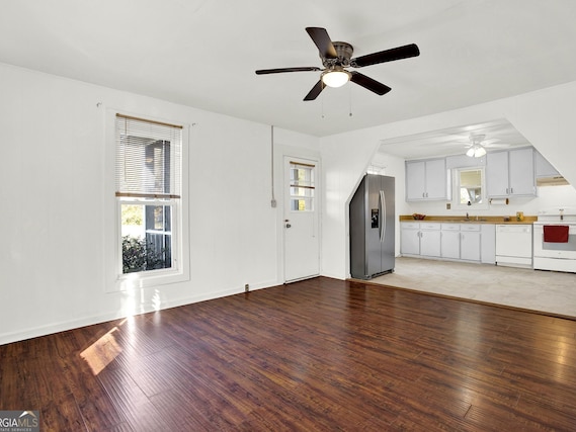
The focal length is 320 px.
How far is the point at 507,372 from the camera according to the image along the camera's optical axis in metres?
2.30

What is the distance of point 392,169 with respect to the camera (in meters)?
7.82

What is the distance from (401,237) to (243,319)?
568 cm

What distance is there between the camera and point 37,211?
10.4 feet

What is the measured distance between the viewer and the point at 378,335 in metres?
3.07

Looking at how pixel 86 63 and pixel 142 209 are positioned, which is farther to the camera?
pixel 142 209

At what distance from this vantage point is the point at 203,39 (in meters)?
2.55

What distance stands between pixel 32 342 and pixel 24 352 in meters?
0.23

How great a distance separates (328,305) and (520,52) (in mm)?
3263

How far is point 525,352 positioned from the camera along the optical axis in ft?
8.59

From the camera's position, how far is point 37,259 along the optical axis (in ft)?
10.4

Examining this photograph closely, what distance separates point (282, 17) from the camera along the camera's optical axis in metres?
2.24

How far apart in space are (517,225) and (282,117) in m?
5.17

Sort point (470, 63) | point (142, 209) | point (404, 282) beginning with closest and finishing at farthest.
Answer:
point (470, 63) → point (142, 209) → point (404, 282)

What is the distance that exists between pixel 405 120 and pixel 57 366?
16.0 ft

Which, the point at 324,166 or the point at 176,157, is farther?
the point at 324,166

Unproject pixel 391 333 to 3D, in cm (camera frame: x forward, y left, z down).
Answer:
(311, -102, 115)

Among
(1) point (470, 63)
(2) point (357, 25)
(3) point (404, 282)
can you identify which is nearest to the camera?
(2) point (357, 25)

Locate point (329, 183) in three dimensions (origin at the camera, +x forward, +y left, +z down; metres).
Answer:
(5.75, -0.75, -0.58)

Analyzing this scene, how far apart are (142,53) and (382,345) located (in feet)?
10.8

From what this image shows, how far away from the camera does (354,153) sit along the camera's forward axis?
5359 millimetres

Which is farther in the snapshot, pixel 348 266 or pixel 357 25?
pixel 348 266

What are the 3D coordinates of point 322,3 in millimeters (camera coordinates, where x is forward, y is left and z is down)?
(2081, -226, -1384)
